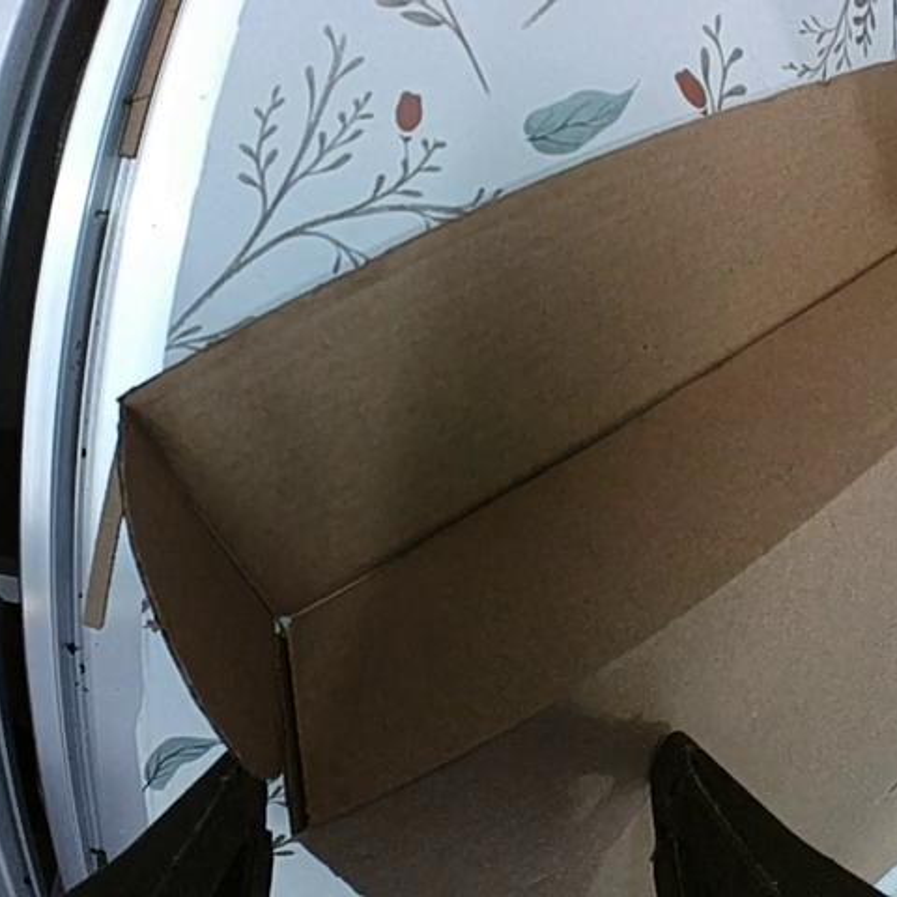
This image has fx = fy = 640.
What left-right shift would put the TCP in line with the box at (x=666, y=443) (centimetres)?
right 4.2 centimetres
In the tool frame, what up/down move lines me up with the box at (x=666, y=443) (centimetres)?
up 3.5 centimetres
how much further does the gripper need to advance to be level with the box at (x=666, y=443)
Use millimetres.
approx. 50 millimetres
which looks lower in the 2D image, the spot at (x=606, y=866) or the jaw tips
the spot at (x=606, y=866)
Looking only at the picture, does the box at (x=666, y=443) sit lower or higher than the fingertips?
higher
